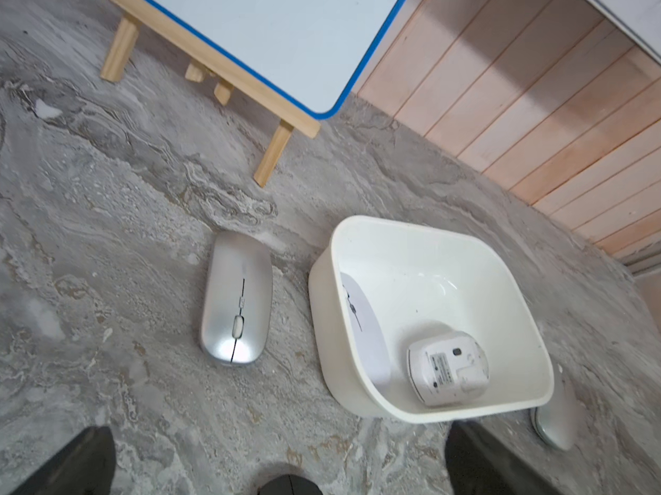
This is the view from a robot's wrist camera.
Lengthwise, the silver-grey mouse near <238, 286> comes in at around 10.3 centimetres.
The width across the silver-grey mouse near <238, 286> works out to 5.3 centimetres.
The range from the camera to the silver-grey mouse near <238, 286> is 28.2 centimetres.
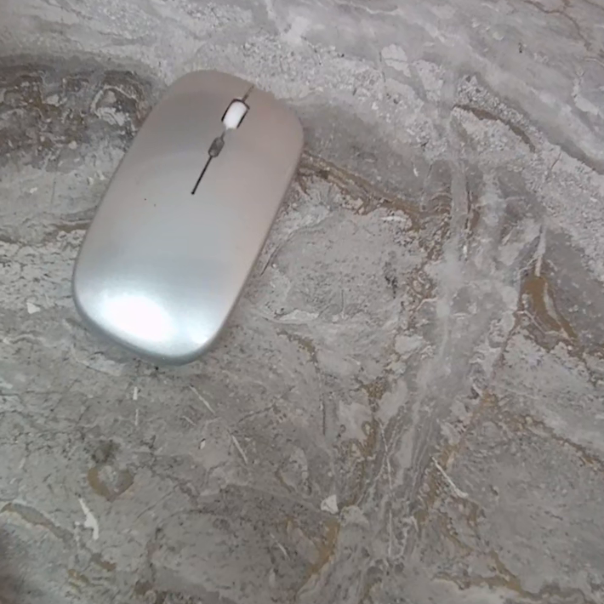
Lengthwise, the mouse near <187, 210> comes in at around 10.8 centimetres.
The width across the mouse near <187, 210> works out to 5.7 centimetres.
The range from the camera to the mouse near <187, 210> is 19.6 centimetres.
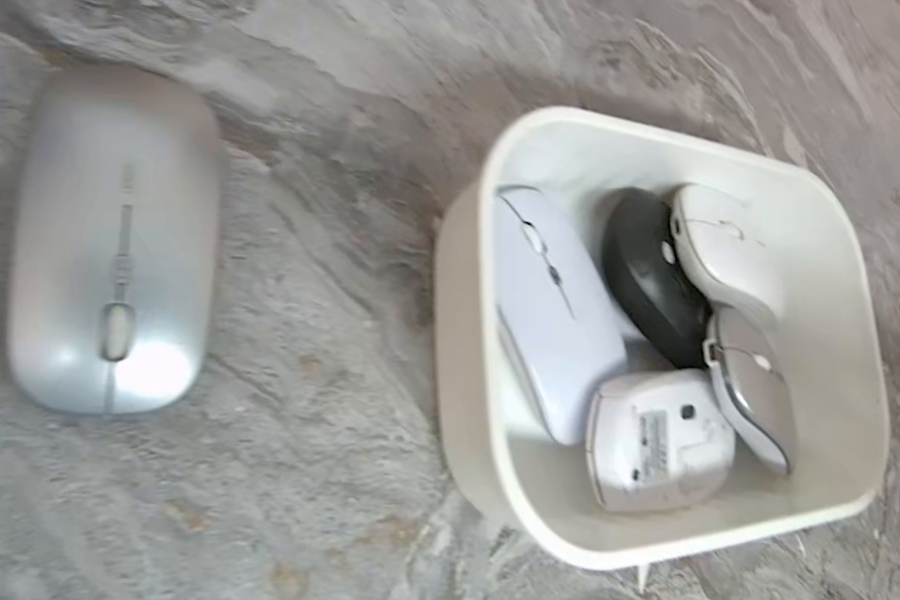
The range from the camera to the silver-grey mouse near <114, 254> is 20.8 centimetres.
